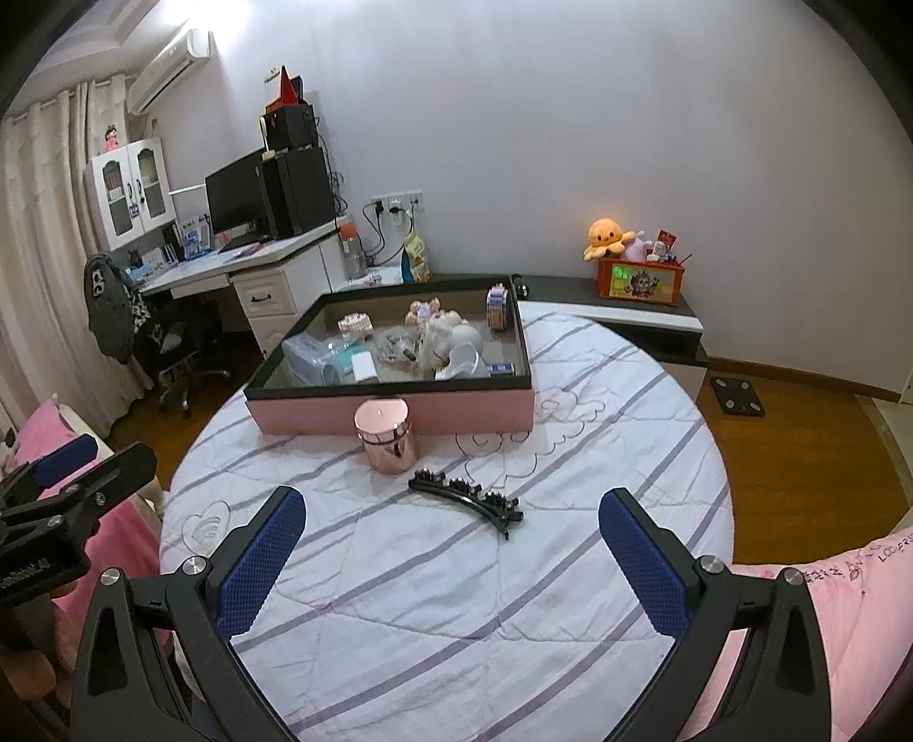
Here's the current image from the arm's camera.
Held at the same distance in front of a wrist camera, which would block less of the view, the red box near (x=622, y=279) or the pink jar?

The pink jar.

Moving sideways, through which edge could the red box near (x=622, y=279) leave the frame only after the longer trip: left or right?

Left.

